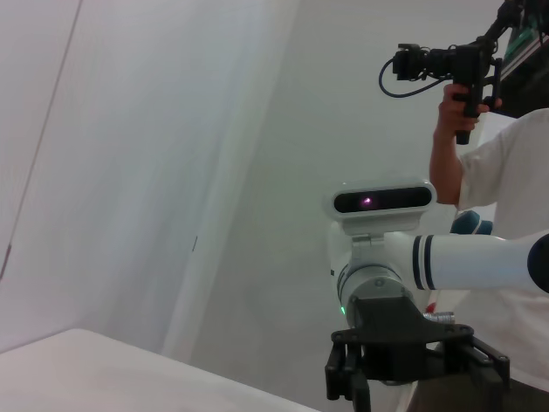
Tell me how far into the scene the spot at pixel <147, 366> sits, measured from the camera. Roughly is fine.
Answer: That's 80 cm.
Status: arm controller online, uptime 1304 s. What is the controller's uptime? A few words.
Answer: 1304 s
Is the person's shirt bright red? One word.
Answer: No
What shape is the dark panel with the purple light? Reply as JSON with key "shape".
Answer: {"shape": "rounded rectangle"}
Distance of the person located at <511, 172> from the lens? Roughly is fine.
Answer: It's roughly 105 cm from the lens.
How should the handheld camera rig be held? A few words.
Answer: Firmly, by its grip
